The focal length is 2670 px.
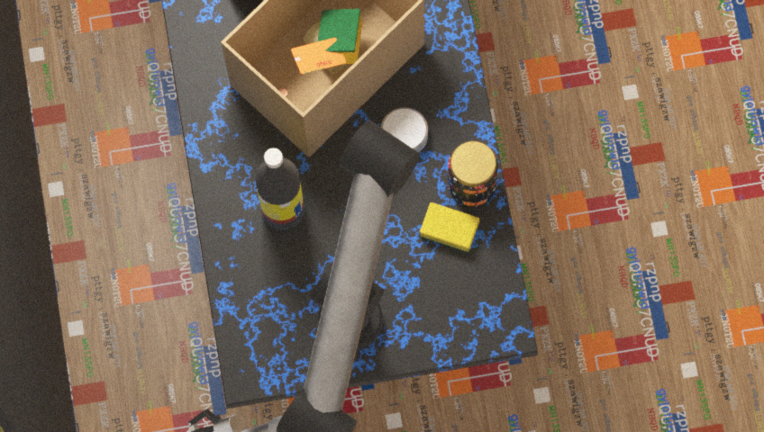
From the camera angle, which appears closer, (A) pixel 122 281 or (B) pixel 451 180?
(B) pixel 451 180

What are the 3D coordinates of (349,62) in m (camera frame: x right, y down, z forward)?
(-0.058, -0.273, 4.732)

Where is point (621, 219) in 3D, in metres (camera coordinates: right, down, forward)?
(0.512, 0.007, 5.706)

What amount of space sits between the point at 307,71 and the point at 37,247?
98.6 centimetres

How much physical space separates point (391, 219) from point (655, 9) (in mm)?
1320

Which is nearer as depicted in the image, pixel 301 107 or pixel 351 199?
pixel 351 199

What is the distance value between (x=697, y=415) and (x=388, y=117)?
3.908 ft

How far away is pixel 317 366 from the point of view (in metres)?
4.095

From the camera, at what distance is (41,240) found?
218.43 inches

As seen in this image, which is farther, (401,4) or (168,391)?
(168,391)

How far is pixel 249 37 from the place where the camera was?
15.442 feet

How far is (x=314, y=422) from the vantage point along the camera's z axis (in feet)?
13.392

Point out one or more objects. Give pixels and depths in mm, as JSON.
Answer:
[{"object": "can", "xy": [407, 127], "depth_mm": 4767}, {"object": "card", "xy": [316, 57], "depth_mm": 4708}]

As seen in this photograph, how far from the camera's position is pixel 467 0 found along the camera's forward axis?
4.874 m

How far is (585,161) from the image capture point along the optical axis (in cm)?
574.6

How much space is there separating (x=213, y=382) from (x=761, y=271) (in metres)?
1.185

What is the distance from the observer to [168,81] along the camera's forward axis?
229.05 inches

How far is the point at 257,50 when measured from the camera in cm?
479.6
